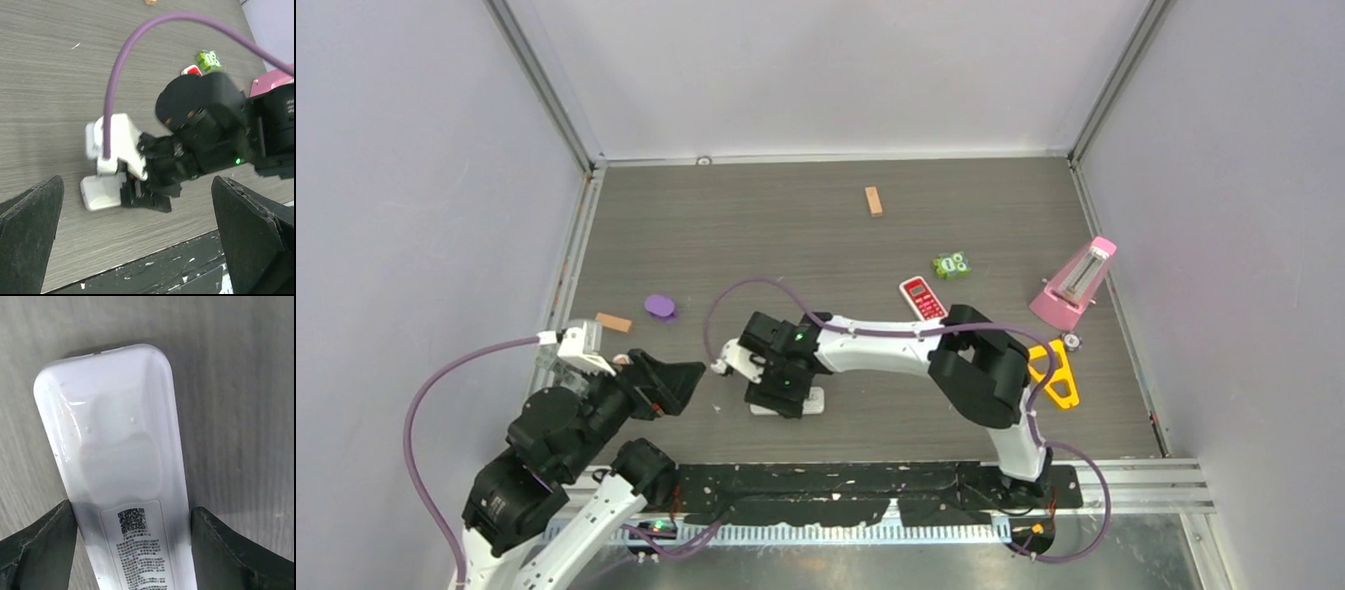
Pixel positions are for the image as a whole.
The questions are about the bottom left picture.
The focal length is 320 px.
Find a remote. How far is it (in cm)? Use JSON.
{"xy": [114, 420], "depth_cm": 11.3}
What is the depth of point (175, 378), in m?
0.124
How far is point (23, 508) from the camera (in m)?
0.160
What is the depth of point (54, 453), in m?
0.122
